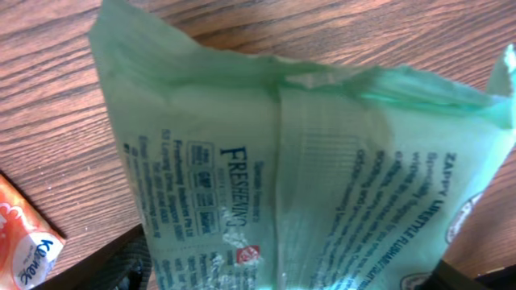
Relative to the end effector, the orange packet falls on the left.
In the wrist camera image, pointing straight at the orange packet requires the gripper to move down.
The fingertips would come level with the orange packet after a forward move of 4.1 centimeters.
